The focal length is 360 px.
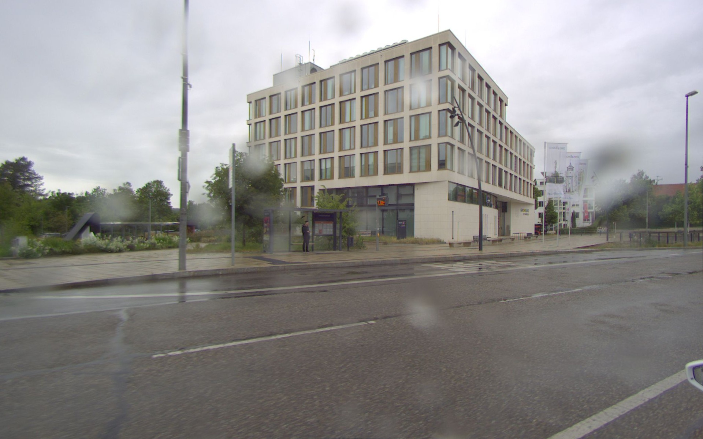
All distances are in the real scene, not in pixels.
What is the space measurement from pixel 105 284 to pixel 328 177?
37016 millimetres

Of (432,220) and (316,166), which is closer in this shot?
(432,220)

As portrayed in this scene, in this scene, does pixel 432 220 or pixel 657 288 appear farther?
pixel 432 220

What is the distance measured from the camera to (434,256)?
1473 cm

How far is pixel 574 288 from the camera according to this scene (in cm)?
813

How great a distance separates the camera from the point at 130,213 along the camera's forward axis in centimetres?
4390

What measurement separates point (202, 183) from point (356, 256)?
516 inches

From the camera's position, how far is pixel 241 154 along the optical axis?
21417 mm

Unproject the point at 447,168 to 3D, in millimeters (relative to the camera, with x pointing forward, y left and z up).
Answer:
(36810, -9580, 5325)

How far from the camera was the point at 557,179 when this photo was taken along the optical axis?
27477 mm

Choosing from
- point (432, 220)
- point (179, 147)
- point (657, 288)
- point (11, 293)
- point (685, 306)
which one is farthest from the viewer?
point (432, 220)

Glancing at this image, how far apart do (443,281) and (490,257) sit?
6586 mm

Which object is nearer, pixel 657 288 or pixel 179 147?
pixel 657 288

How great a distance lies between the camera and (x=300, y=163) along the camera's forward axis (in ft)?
159

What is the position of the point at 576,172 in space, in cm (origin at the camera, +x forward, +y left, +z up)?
(3396, -2097, 455)

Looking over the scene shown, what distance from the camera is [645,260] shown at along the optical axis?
45.9ft

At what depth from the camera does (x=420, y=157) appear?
1513 inches

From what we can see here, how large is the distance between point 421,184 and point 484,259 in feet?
83.5

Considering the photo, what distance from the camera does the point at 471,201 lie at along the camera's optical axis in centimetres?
4290

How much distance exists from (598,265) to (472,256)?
4698 mm

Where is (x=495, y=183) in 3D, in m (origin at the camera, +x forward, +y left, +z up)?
(51.29, -20.04, 5.33)

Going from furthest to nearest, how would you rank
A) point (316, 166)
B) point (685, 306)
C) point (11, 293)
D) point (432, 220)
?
point (316, 166) > point (432, 220) > point (11, 293) > point (685, 306)

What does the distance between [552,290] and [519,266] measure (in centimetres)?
413
